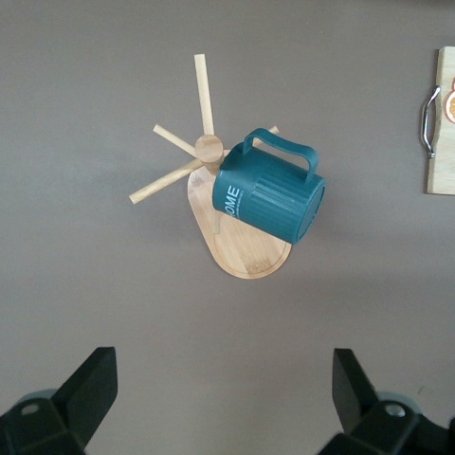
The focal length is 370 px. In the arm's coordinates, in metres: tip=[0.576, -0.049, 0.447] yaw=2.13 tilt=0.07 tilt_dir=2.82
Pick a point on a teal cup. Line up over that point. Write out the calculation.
Teal cup: pixel (275, 194)
Spot straight below the gripper: (227, 257)
Error right in the image ≈ 0.049 m
Error up in the image ≈ 0.088 m
Image right, in the arm's axes = (cos(yaw), sin(yaw)) = (cos(2.13), sin(2.13)) = (-0.531, 0.848)
Image up, in the arm's axes = (-sin(yaw), cos(yaw)) = (-0.848, -0.531)
Move = error right × image right + error up × image up = 0.049 × (-0.531, 0.848) + 0.088 × (-0.848, -0.531) = (-0.101, -0.005) m
Goal = tip + move = (0.576, -0.049) + (-0.101, -0.005) = (0.475, -0.054) m
Distance to move = √((-0.101)² + (-0.005)²) = 0.101 m
Lined up before the move (within 0.02 m)? 0.101 ≥ 0.02, so no
